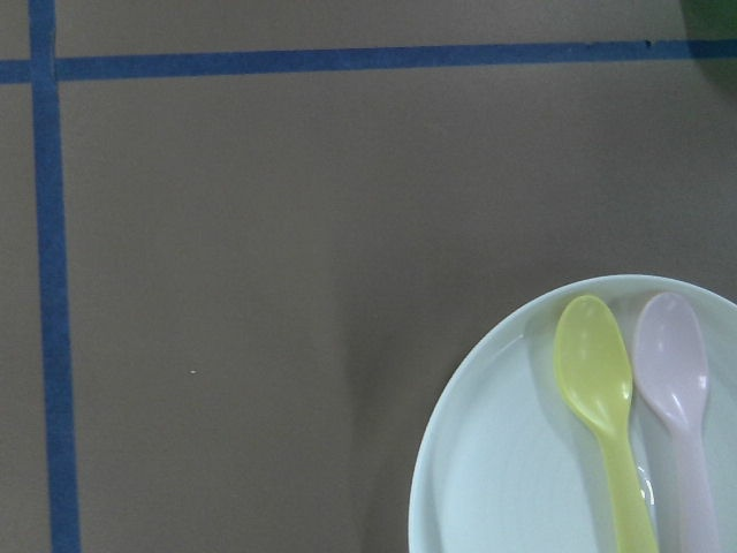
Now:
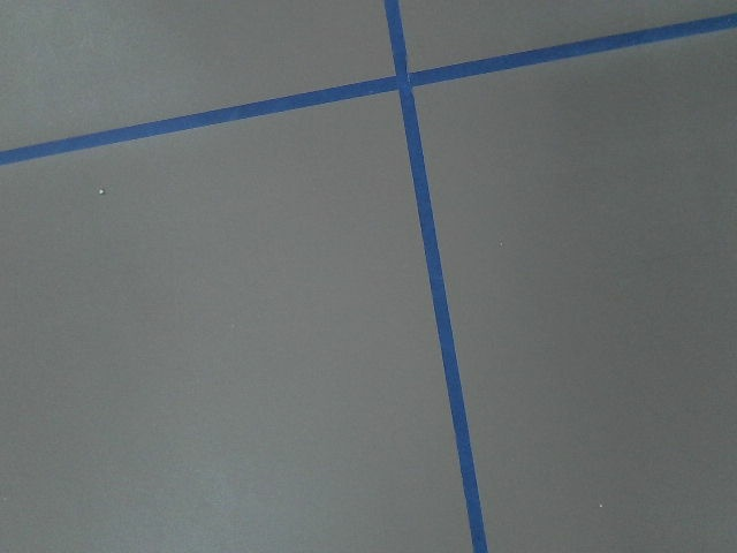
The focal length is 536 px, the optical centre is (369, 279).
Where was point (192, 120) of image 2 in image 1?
out of view
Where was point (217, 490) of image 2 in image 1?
out of view
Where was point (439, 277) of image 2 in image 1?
[71, 430]
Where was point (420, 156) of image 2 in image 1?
[61, 201]
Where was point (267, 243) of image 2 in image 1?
out of view
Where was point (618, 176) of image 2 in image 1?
[404, 268]
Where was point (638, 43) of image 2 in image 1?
[442, 65]
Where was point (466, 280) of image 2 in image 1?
[125, 438]
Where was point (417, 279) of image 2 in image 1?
[26, 433]
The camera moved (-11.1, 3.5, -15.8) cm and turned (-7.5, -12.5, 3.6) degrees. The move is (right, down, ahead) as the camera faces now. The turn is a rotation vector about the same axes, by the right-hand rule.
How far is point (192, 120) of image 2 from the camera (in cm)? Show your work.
In image 1: out of view, so can't triangulate
Estimated depth: about 39.1 cm
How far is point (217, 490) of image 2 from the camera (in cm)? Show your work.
In image 1: out of view, so can't triangulate
Estimated depth: about 39.6 cm
